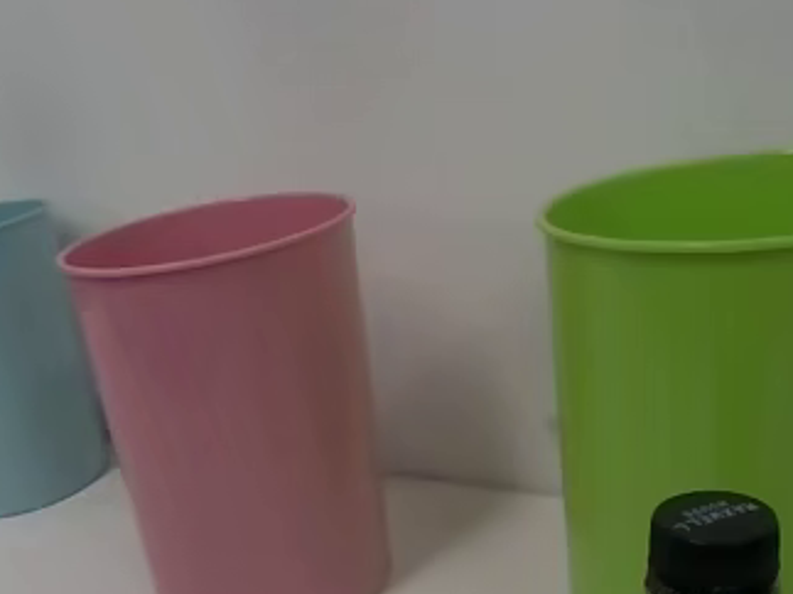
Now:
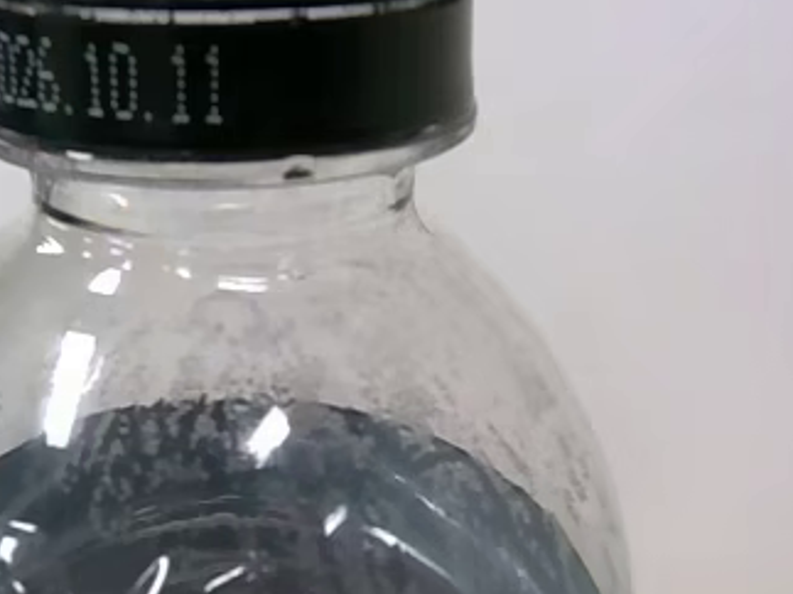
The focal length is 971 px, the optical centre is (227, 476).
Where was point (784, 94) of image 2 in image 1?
out of view
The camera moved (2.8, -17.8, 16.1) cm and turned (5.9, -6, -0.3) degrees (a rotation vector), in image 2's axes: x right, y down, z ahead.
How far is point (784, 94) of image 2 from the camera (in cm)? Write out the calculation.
Same point in image 1: out of view, so can't triangulate
Depth by eye ≈ 31.9 cm
